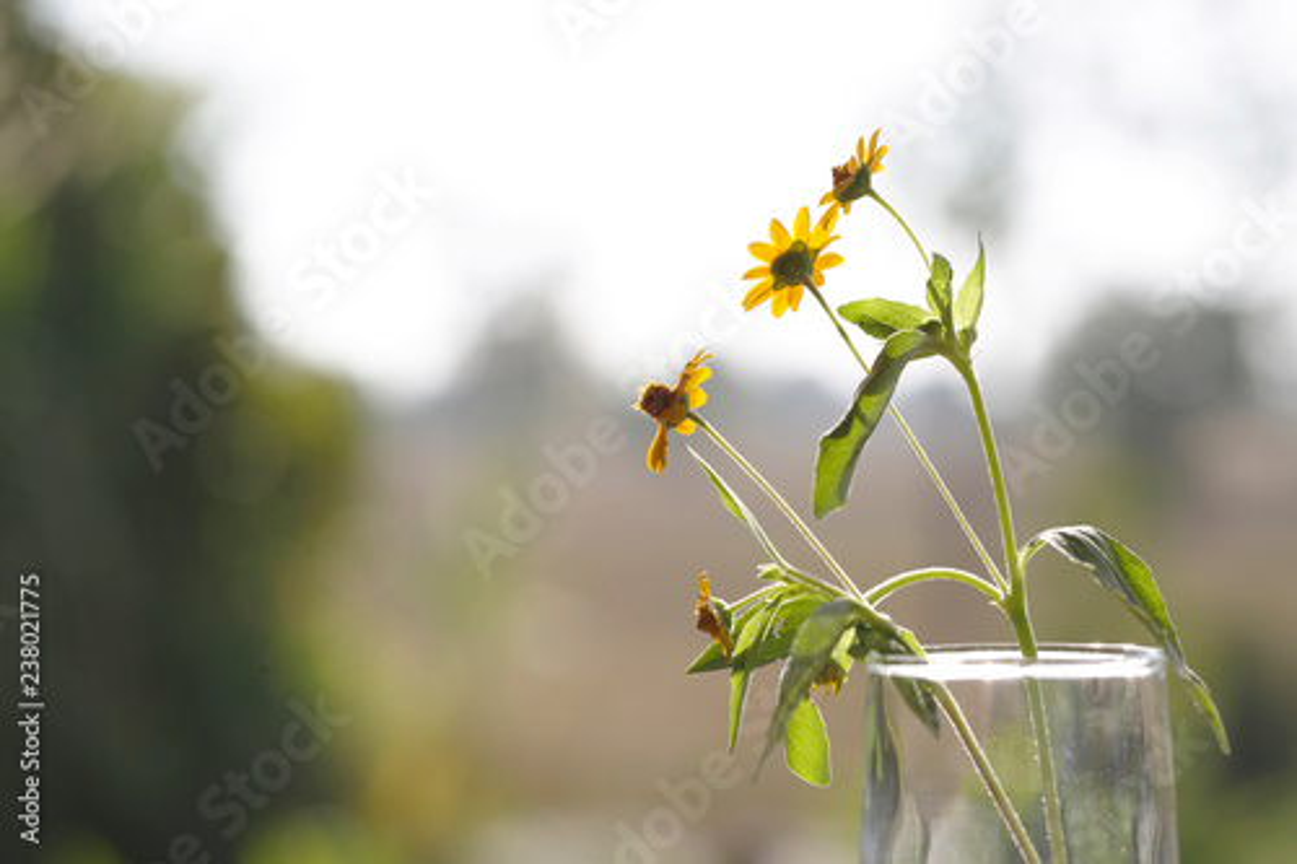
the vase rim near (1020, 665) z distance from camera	17 in
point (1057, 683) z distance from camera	16 in
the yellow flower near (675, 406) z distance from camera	19 in
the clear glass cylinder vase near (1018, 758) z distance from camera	16 in
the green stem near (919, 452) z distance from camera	19 in
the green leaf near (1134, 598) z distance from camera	17 in
